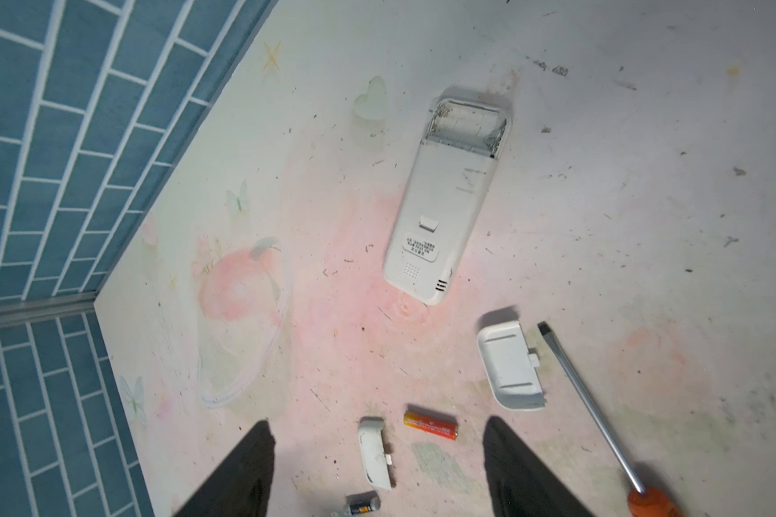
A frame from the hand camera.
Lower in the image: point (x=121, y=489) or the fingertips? Point (x=121, y=489) is lower in the image.
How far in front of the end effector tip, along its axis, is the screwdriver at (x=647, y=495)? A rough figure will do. Around 3 centimetres forward.
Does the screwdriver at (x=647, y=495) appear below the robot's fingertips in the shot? Yes.
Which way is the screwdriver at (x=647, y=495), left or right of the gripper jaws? The answer is right.
